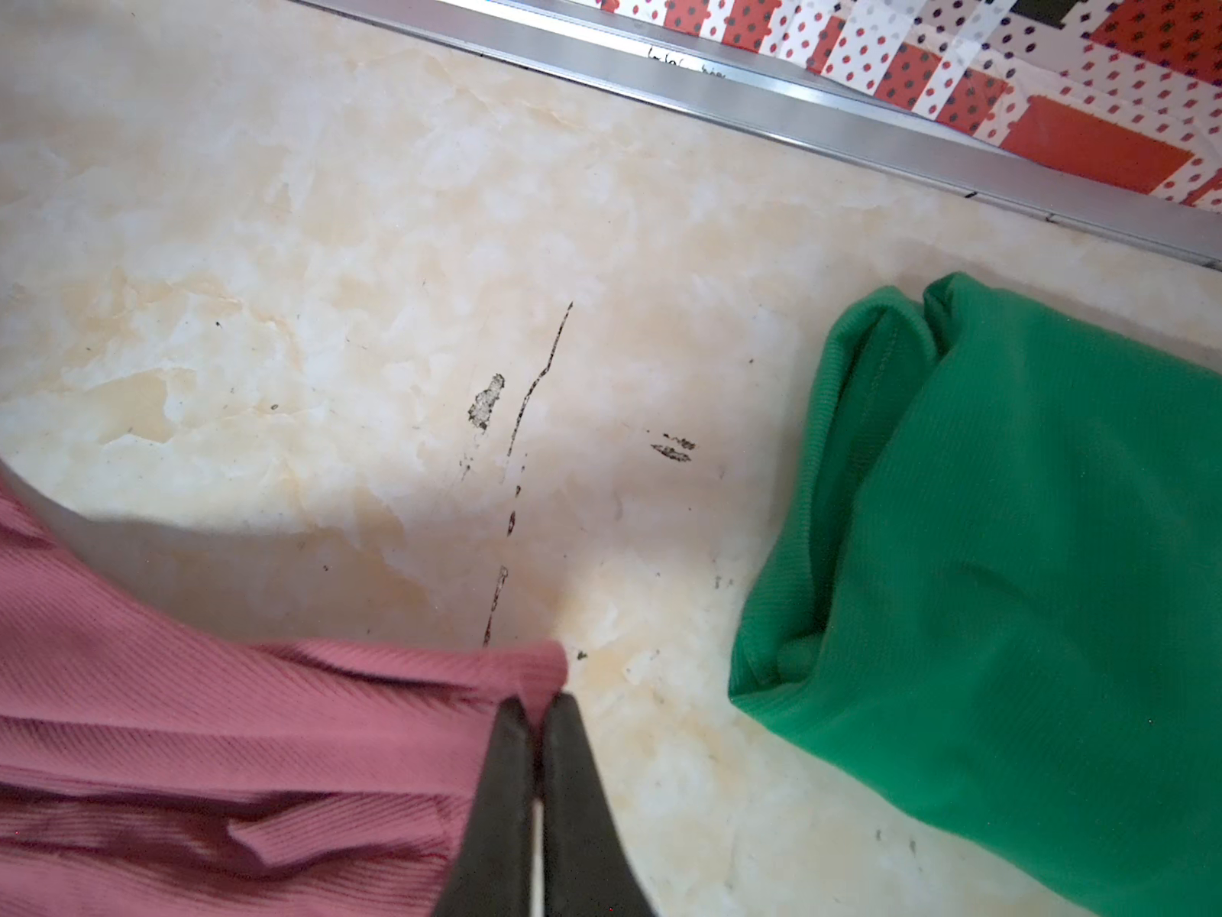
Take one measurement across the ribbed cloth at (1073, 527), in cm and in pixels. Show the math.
Physical span ~ 15.5 cm
Endpoints: (977, 841), (1131, 340)
Span in pixels = sqrt((1131 - 977)**2 + (841 - 340)**2) = 524 px
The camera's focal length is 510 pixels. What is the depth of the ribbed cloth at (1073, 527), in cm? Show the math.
Depth = focal length * physical span / span in pixels = 510 * 15.5 / 524 = 15.1 cm
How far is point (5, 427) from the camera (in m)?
0.211
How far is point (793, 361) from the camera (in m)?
0.205
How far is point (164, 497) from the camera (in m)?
0.202
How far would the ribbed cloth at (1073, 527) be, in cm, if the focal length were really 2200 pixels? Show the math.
Depth = focal length * physical span / span in pixels = 2200 * 15.5 / 524 = 65.1 cm
